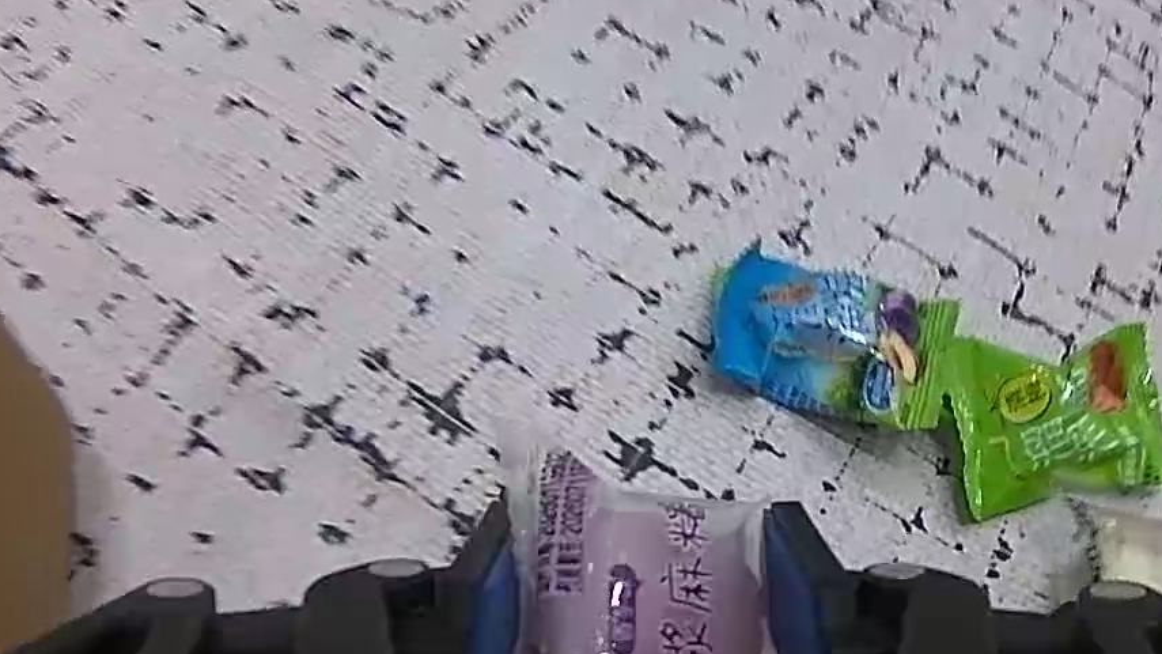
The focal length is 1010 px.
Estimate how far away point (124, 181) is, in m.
0.247
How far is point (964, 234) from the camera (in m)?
0.287
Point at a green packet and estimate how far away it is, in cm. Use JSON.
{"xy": [1053, 426], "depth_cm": 23.1}
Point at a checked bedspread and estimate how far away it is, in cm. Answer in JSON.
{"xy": [523, 31], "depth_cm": 30.2}
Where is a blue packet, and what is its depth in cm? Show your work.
Pixel: (816, 344)
Opposite edges: (713, 311), (939, 371)
Size in the image = √((939 − 713)² + (371 − 311)²) = 234 px
Real size ≈ 5.7 cm
Depth = focal length × real size ÷ size in the image = 1010 × 5.7 ÷ 234 = 24.6 cm
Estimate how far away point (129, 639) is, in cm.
8.5
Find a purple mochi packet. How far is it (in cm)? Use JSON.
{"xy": [639, 623], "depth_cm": 13.7}
